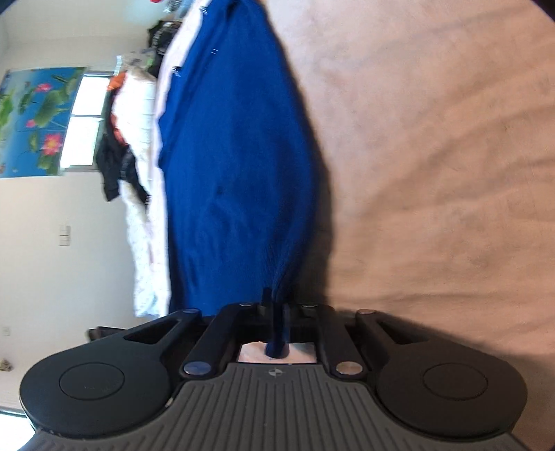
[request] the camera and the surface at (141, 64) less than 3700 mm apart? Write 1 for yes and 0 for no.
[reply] 1
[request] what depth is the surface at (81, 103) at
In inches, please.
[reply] about 69.8 in
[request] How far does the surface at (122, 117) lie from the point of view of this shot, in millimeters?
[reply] about 848 mm
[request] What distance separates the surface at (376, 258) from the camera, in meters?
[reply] about 0.109 m
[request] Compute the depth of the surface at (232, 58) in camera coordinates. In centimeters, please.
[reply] about 23.0 cm
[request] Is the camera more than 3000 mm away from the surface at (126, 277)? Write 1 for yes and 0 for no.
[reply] 0
